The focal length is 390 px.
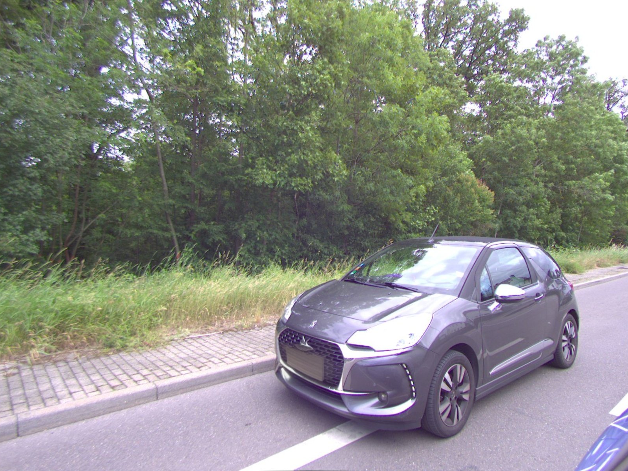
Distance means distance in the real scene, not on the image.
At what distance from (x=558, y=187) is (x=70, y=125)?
1178 inches

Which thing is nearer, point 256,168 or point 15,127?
point 15,127

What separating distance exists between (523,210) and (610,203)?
9778 mm

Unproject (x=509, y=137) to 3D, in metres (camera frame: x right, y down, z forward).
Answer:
(11.52, -5.58, 23.06)

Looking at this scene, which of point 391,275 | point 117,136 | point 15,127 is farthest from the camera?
point 117,136

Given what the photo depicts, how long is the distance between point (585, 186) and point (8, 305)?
32797mm

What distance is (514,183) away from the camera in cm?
2468

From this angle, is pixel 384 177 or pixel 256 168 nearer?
pixel 256 168

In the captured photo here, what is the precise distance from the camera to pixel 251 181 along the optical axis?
1260 centimetres

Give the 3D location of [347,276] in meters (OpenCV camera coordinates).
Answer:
(0.36, 0.43, 4.21)

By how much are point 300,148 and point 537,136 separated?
55.5 ft

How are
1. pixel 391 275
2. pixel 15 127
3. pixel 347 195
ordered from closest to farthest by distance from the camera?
pixel 391 275 < pixel 15 127 < pixel 347 195

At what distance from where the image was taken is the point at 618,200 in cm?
2725

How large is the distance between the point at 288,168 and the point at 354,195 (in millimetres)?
4329

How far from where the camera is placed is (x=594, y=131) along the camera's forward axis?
24388 millimetres

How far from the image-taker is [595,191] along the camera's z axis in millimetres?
24027

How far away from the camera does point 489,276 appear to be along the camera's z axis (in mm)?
4034

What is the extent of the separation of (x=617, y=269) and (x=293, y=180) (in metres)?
13.9

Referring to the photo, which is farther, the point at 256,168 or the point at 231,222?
the point at 231,222

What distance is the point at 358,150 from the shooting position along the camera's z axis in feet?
51.8

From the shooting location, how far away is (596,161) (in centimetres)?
2688

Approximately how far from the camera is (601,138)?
23.9 m

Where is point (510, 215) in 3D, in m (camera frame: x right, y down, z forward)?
(11.64, -1.16, 23.27)
